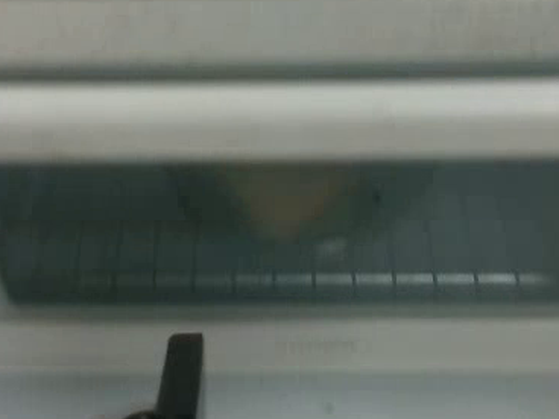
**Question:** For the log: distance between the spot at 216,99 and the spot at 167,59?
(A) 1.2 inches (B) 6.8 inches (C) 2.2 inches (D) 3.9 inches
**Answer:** A

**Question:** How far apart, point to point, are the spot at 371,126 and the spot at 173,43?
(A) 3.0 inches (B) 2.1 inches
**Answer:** A

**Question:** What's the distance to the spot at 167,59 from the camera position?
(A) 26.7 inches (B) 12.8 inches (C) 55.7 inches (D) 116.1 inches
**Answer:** B

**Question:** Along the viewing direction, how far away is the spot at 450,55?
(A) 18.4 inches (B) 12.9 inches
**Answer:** B

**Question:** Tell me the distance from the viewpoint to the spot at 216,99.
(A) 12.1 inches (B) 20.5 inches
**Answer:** A

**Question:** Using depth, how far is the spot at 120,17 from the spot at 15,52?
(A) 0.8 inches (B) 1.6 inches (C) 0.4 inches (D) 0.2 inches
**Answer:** B

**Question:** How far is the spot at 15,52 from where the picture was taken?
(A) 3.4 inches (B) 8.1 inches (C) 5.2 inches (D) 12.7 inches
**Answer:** D

